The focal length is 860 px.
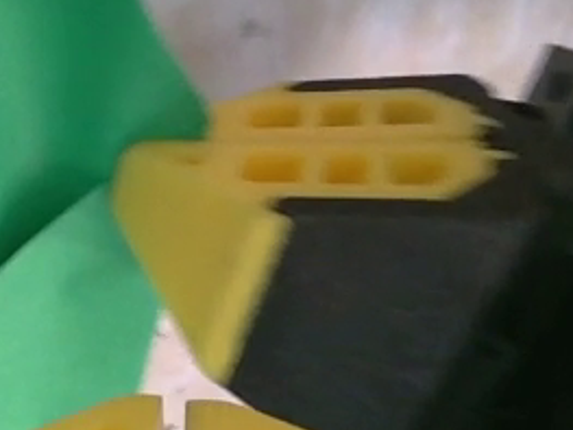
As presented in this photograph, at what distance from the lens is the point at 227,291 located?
12.9 cm

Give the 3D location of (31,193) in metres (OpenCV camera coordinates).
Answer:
(-0.049, -0.004, 0.163)

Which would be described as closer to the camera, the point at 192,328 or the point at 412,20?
the point at 192,328

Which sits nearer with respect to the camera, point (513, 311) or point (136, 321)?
point (513, 311)

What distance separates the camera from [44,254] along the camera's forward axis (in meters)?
0.168

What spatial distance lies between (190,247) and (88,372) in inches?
2.85

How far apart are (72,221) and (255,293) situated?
2.13 inches

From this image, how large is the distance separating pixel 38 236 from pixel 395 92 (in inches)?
2.88

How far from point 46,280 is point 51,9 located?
55mm

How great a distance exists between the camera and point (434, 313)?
13.1 centimetres

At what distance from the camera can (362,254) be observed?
125 mm

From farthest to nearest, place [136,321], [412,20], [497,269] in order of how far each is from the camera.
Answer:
1. [412,20]
2. [136,321]
3. [497,269]

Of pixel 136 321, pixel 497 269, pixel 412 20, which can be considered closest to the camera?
pixel 497 269

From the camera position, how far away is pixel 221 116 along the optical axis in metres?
0.155

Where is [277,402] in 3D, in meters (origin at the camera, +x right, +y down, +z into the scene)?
(-0.002, 0.029, 0.140)

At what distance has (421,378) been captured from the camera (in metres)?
0.137

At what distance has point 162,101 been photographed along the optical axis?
0.501 feet

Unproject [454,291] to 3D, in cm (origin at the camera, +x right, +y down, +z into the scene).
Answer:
(2.3, 1.1, 12.8)

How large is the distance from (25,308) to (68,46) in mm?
54

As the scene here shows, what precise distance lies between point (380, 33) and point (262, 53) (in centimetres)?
6.4

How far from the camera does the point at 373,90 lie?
15.6 centimetres

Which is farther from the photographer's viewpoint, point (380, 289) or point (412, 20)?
point (412, 20)

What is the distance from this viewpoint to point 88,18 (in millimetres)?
159
